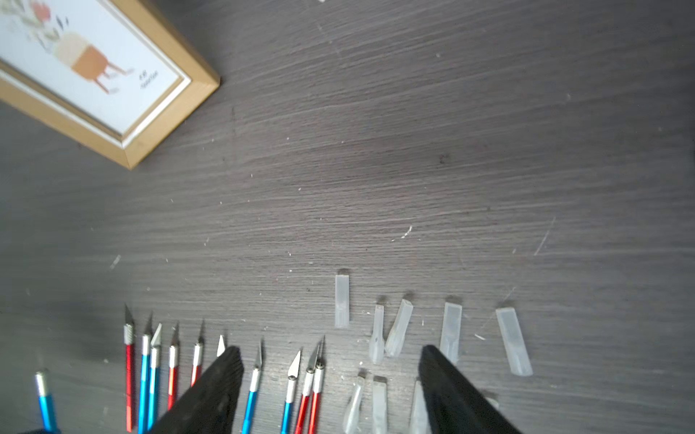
**Question:** Estimate how far the translucent protective cap at (x=396, y=335) sits to the left or right of the gripper tips. Answer in meters.
**Answer:** 0.049 m right

**Question:** How far is the translucent protective cap at (x=396, y=335) from me, looking through this camera (meters)?
**Answer:** 0.200 m

